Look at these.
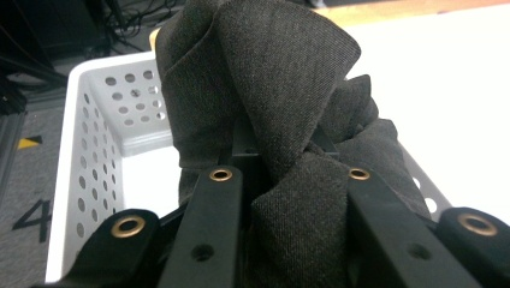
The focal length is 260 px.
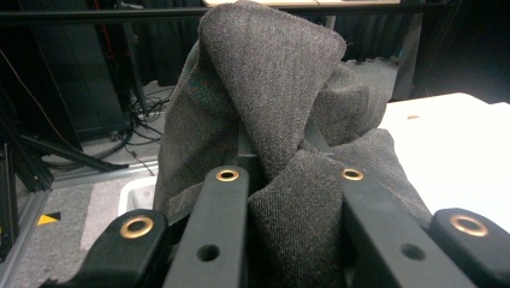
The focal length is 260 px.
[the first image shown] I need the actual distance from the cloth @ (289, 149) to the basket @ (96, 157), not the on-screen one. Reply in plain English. As the crow flies, the cloth @ (289, 149) to the basket @ (96, 157) is 15.7 cm.
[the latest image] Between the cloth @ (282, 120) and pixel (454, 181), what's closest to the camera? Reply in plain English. The nearer to the camera, of the cloth @ (282, 120) and pixel (454, 181), is the cloth @ (282, 120).
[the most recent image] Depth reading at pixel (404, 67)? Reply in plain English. The range from the camera to pixel (404, 67) is 151.2 cm.
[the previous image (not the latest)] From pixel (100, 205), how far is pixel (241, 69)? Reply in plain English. The real-world distance between pixel (100, 205) and pixel (241, 69) is approximately 14.3 cm.
